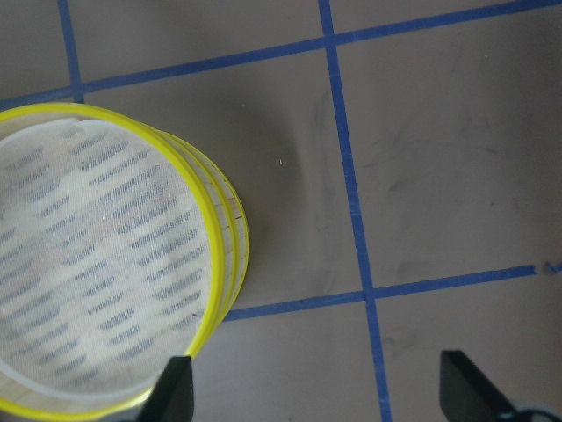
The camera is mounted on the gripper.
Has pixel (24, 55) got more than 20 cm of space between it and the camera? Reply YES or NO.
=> YES
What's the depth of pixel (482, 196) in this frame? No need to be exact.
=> about 37 cm
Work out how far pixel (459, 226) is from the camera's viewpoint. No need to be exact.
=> about 37 cm
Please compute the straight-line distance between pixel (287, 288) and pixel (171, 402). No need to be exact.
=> about 27 cm
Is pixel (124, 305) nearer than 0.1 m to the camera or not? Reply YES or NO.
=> NO
